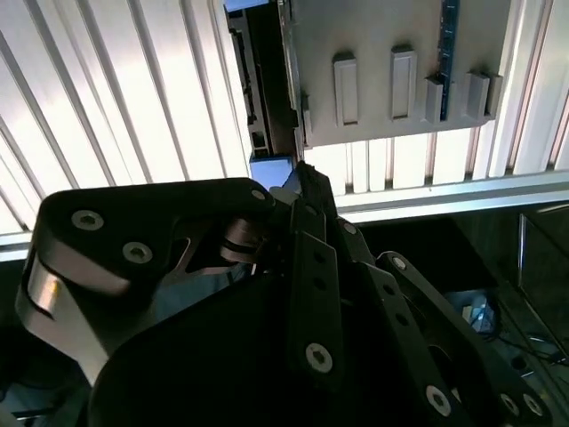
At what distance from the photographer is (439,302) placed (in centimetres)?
10.6

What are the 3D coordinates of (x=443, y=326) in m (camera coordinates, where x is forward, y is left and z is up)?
(0.100, -0.046, -0.033)

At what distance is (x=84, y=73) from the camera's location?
0.299 m

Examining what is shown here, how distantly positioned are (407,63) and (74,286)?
0.283 meters

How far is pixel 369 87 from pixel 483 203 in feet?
0.587

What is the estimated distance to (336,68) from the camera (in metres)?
0.280

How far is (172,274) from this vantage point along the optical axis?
0.096 m

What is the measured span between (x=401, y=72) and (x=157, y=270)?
27.2cm

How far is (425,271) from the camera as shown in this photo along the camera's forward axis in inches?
45.44

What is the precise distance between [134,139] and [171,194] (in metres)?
0.269

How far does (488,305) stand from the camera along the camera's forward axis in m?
1.101

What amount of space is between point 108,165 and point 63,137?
0.148 feet

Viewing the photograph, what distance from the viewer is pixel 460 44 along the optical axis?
27.7 centimetres

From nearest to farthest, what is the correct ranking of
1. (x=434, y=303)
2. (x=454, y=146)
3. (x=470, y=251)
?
(x=434, y=303), (x=454, y=146), (x=470, y=251)

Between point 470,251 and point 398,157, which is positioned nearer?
point 398,157

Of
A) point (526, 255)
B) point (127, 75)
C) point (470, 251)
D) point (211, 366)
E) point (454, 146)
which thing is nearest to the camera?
point (211, 366)

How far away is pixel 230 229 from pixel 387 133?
25.0 cm

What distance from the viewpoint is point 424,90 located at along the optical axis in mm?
294

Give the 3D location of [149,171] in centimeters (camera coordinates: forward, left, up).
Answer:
(35.1, 13.4, 4.0)

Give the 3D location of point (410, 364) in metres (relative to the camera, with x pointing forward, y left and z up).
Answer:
(0.070, -0.026, -0.031)

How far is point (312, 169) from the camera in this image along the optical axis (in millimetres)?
164

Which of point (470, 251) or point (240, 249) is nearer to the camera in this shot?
point (240, 249)

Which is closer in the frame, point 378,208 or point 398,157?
point 398,157
